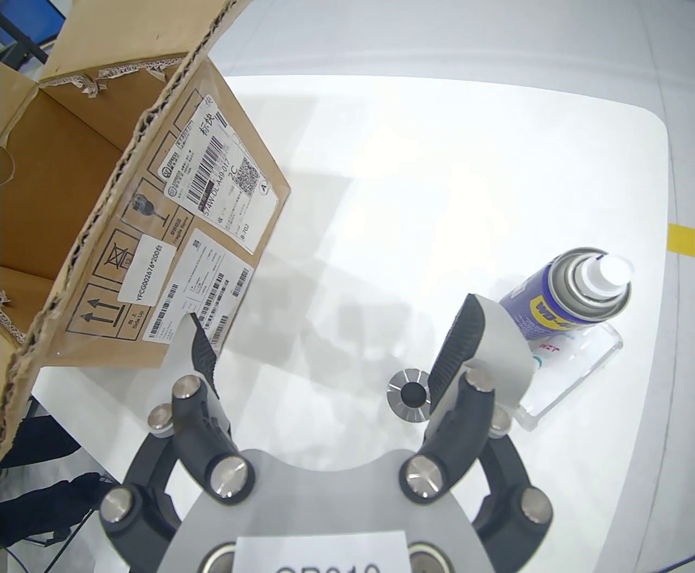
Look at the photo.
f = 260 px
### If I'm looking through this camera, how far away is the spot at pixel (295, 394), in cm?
26.1 cm

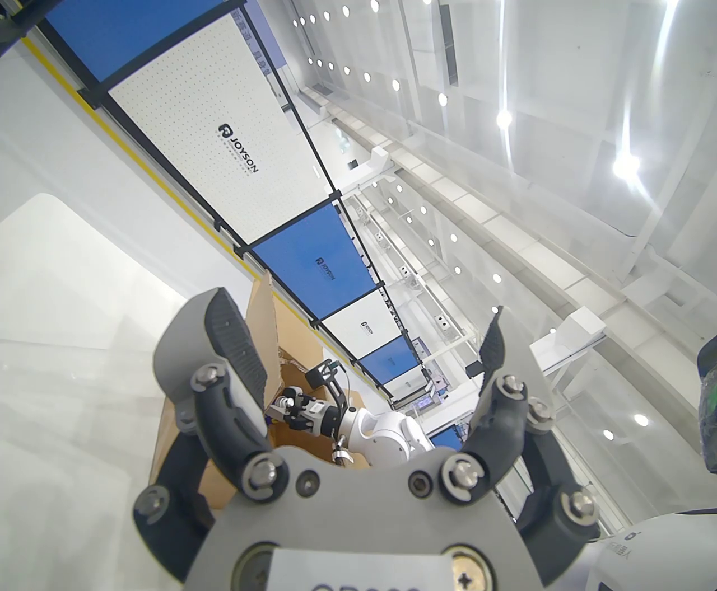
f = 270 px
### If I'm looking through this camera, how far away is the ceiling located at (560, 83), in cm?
586.8 cm

